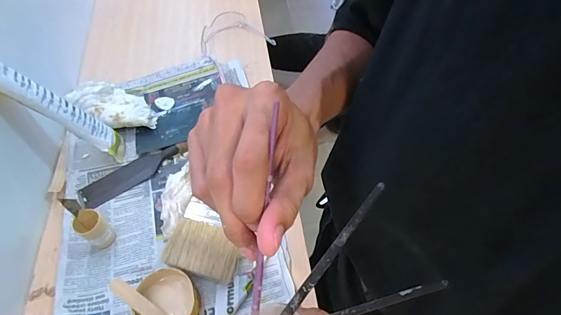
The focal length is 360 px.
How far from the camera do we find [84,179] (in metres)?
0.625

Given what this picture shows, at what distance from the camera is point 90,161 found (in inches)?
25.44

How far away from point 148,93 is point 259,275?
630 millimetres

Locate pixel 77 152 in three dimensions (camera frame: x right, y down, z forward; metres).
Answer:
(-0.381, -0.010, 0.665)

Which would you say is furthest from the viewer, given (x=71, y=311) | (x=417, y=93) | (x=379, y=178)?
(x=71, y=311)

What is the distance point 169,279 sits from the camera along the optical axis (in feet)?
1.710

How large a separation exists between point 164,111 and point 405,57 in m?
0.540

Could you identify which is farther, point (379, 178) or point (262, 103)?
point (379, 178)

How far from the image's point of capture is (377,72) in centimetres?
30.6

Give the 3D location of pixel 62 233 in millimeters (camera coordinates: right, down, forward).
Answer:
(-350, 122, 570)

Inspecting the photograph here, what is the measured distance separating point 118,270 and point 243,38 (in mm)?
565

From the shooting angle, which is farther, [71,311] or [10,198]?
[10,198]

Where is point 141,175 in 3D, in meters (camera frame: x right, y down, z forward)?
(-0.243, 0.031, 0.623)

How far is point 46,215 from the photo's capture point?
1.935 feet

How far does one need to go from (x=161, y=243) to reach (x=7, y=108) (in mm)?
336

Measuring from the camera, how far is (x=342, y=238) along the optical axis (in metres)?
0.170

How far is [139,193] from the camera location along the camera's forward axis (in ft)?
2.003

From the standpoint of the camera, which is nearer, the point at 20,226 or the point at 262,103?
the point at 262,103

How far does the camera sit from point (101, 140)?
608mm

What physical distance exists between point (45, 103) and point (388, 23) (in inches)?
19.65

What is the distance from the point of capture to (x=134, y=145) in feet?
2.190

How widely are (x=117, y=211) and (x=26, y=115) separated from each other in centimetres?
22.4

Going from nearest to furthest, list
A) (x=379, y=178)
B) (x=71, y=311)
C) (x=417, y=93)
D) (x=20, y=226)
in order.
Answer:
1. (x=417, y=93)
2. (x=379, y=178)
3. (x=71, y=311)
4. (x=20, y=226)
